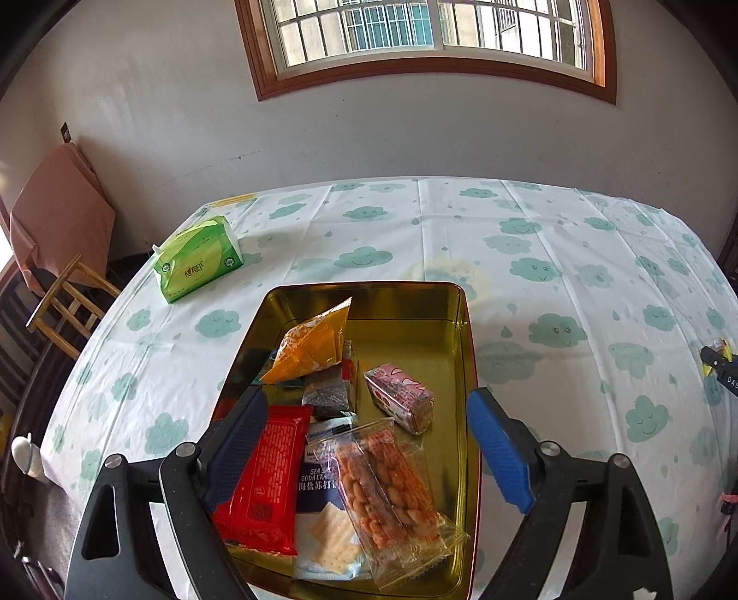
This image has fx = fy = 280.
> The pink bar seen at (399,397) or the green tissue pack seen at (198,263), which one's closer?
pink bar
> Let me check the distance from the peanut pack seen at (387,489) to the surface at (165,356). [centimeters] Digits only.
30.4
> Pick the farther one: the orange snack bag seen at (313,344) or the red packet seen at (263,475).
orange snack bag
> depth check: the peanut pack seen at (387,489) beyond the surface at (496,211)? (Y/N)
N
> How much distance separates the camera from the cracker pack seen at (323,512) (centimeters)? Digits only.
14.4
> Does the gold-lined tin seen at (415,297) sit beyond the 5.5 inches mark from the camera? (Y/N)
Y
